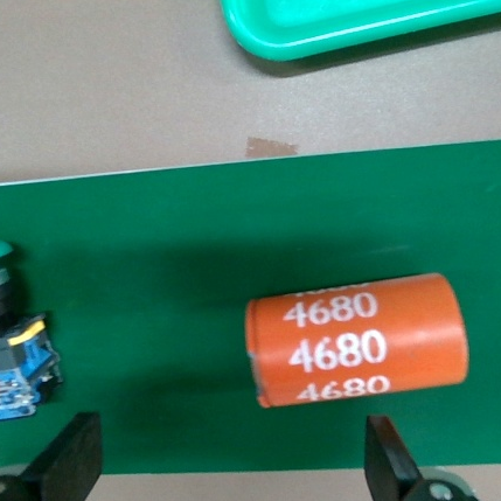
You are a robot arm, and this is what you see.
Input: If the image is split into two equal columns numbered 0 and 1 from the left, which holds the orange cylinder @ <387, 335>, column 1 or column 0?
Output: column 1
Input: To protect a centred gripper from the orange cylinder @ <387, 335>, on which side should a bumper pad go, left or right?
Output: right
